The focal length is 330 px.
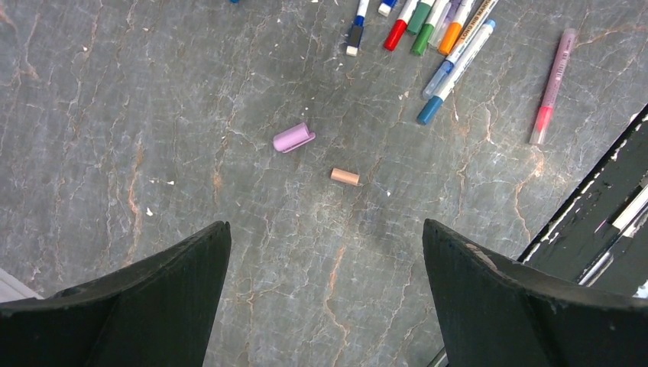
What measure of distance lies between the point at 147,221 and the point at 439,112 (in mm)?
365

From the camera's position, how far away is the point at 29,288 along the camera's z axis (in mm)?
426

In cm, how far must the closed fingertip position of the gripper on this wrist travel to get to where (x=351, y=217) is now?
23.2

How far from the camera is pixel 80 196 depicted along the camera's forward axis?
405 mm

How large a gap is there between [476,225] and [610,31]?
23.9 cm

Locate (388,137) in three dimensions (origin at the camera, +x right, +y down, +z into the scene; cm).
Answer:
(6.6, -5.2, 36.5)

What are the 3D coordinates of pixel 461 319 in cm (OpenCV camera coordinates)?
(4.2, 4.3, 10.4)

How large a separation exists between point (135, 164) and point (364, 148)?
0.899 ft

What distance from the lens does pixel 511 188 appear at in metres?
0.359

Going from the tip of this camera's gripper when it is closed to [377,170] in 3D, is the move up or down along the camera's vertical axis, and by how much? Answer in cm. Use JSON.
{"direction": "up", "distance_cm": 3.5}

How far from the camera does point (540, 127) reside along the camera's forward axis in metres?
0.341

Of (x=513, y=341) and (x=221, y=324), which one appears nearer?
(x=513, y=341)

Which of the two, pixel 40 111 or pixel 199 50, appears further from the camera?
pixel 40 111

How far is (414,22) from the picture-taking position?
341mm

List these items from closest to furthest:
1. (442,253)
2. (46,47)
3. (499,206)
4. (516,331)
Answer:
(516,331), (442,253), (499,206), (46,47)

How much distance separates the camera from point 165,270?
0.090 meters

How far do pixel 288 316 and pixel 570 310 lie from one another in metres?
0.379

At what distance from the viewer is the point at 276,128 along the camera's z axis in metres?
0.375

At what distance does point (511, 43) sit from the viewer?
343mm

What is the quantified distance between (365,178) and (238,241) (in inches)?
6.65

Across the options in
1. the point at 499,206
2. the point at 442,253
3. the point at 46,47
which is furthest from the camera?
the point at 46,47

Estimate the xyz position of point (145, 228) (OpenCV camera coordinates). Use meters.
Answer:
(-0.225, 0.055, 0.403)

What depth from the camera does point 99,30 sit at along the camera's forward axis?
38.0 centimetres

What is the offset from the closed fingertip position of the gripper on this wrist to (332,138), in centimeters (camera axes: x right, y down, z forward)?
(0.5, -7.0, 22.1)

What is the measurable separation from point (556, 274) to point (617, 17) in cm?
27.3

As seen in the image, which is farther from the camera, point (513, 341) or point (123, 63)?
point (123, 63)

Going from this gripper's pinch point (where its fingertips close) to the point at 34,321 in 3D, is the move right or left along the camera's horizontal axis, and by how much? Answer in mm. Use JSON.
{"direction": "left", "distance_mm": 43}
